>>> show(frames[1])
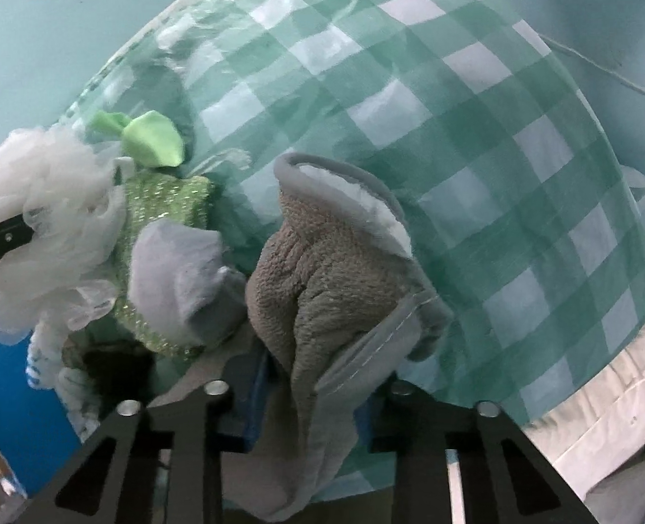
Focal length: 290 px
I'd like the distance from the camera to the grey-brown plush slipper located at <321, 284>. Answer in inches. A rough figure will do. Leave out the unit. 3
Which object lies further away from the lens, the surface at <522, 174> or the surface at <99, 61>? surface at <99, 61>
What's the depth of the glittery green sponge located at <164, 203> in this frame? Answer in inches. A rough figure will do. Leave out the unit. 6
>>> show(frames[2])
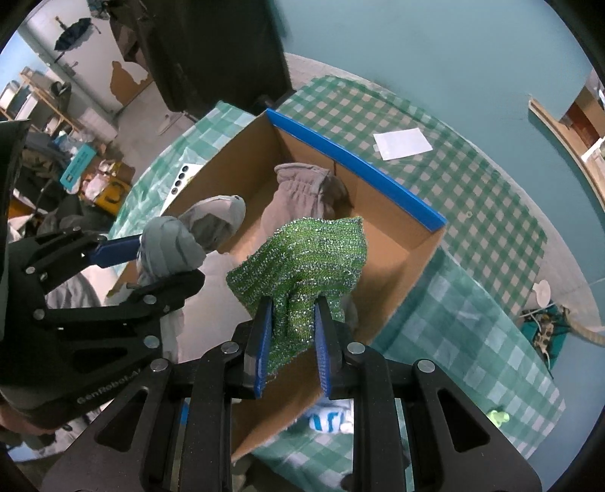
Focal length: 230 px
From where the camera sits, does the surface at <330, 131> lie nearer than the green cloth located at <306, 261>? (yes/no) no
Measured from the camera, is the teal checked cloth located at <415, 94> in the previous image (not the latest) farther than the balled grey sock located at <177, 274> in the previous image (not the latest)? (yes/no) yes
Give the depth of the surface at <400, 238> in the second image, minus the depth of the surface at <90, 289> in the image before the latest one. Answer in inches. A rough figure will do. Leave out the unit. 5
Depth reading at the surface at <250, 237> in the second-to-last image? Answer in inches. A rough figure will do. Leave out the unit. 6
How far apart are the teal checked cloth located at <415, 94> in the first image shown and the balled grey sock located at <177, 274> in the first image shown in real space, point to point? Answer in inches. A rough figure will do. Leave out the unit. 6
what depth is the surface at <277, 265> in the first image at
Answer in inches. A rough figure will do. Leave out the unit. 4
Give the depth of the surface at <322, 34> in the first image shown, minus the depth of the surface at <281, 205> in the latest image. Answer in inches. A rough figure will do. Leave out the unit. -5
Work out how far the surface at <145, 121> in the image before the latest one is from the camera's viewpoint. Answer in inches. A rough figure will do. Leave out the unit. 5
